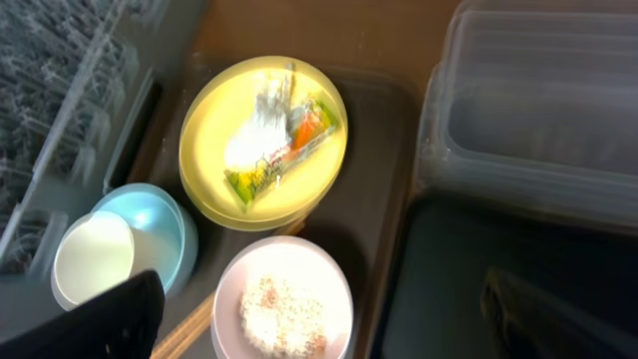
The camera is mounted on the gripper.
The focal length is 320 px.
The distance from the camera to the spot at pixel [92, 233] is 275 mm.
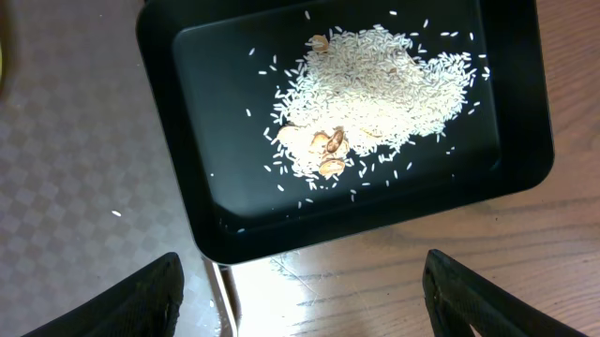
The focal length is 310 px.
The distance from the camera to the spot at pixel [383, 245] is 267 mm.
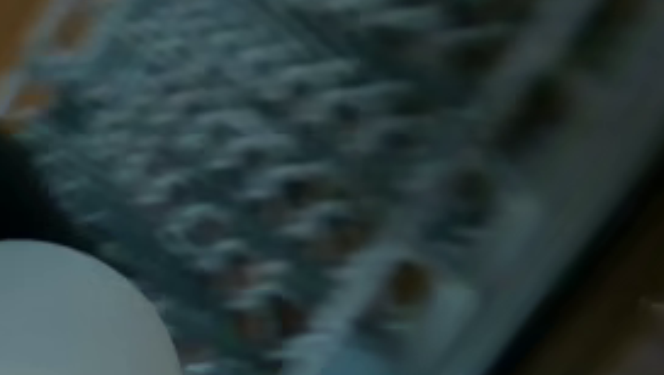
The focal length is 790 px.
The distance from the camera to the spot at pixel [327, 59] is 503 mm.
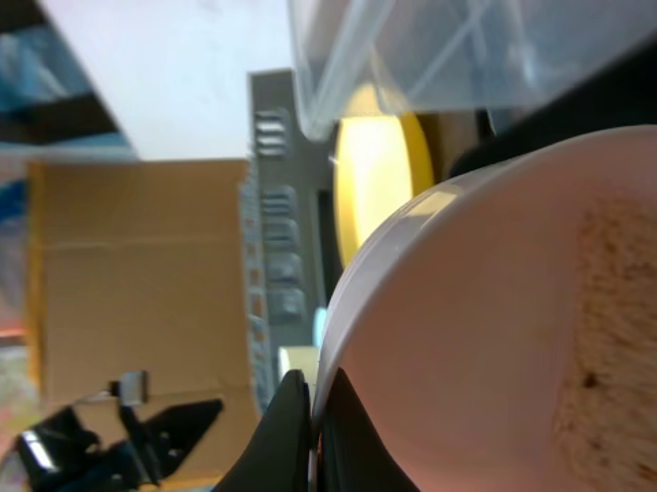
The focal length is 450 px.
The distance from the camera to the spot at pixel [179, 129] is 972 mm.
